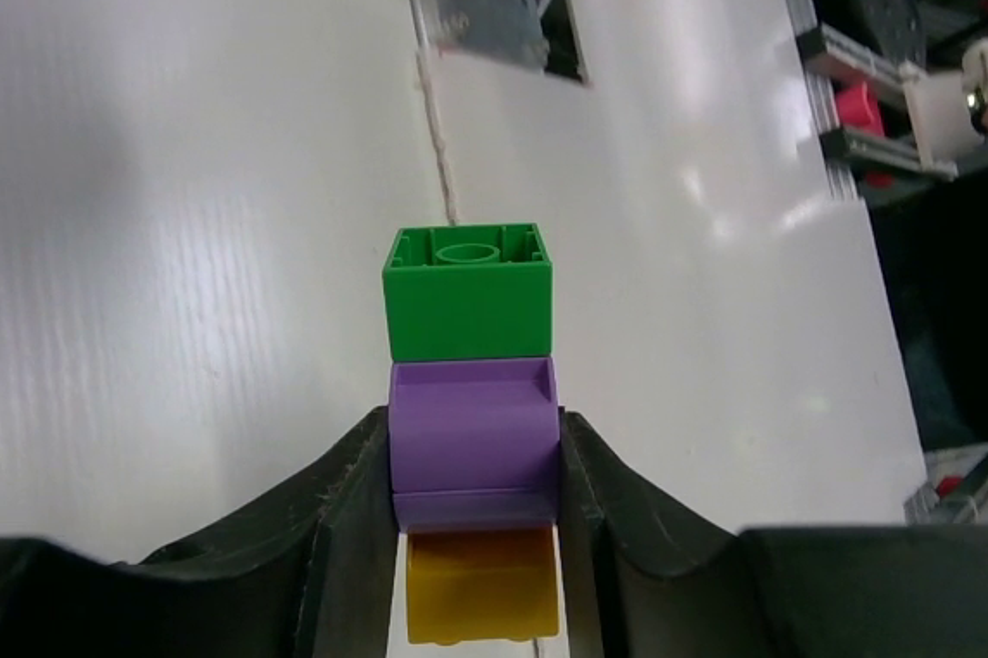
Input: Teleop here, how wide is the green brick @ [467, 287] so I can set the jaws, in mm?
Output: Approximately 31 mm.
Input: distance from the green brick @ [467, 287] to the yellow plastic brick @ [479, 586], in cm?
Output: About 6.2 cm.
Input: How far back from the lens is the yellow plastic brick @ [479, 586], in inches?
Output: Depth: 5.5 in.
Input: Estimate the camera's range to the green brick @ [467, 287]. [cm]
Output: It's roughly 12.7 cm from the lens.
